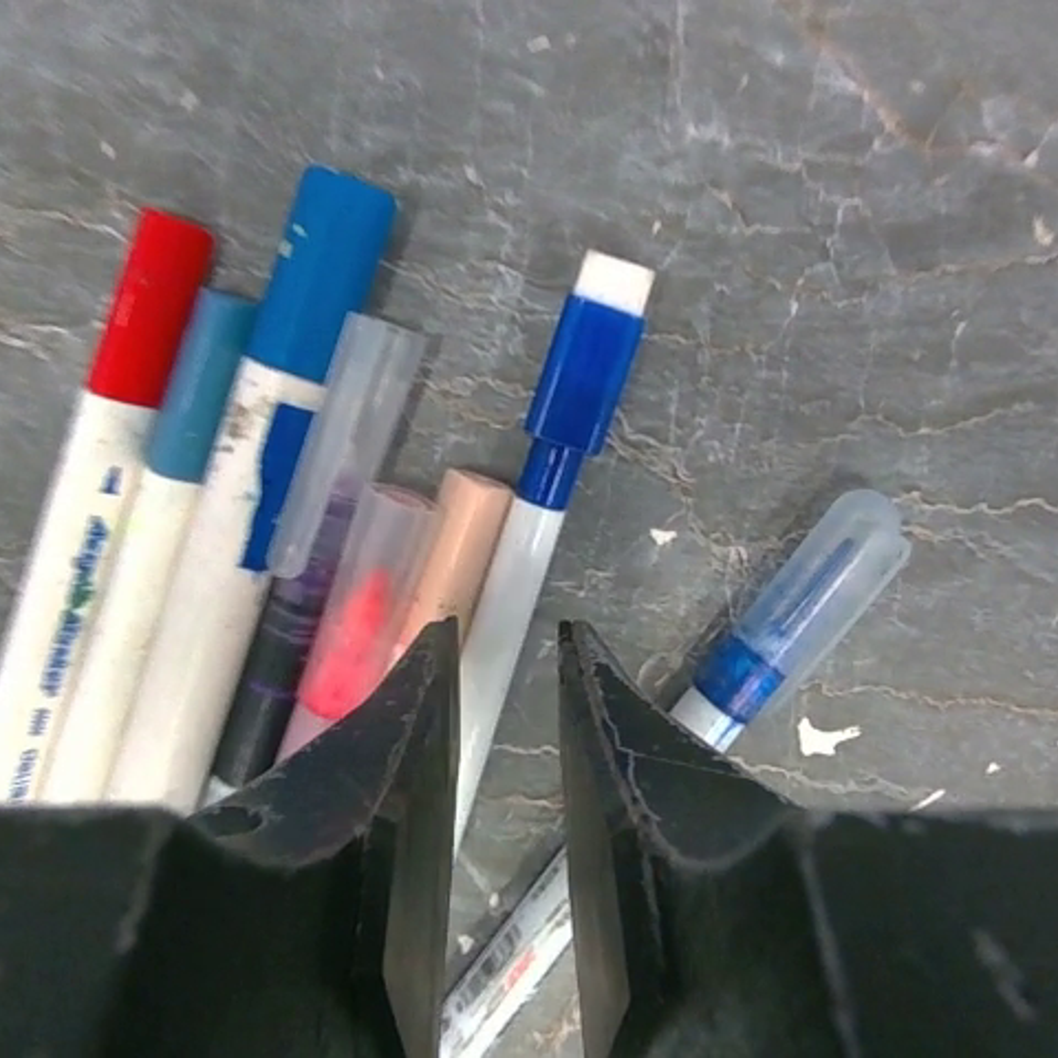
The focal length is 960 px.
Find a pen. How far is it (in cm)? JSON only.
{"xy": [170, 247], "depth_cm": 14.8}
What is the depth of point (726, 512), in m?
0.162
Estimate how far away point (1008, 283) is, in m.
0.155
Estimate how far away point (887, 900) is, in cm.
3.2
